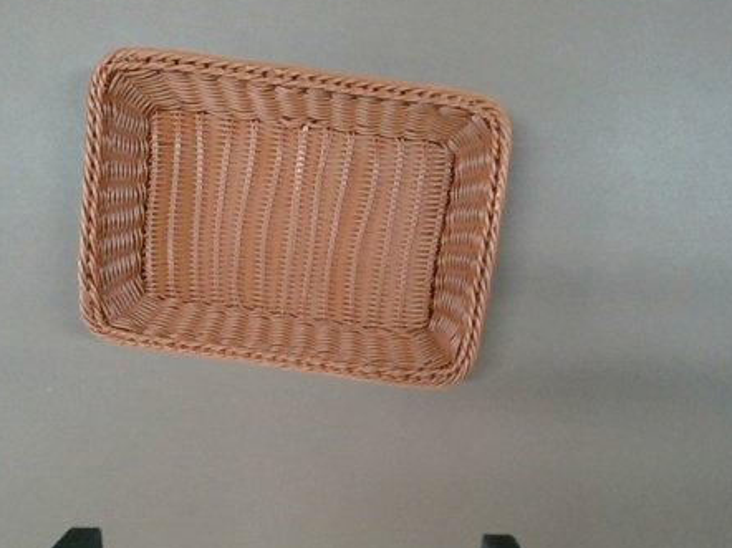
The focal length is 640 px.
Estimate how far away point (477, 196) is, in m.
0.538
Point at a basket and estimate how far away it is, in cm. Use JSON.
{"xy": [300, 219], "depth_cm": 58.9}
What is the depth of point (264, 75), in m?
0.512
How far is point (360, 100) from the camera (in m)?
0.525
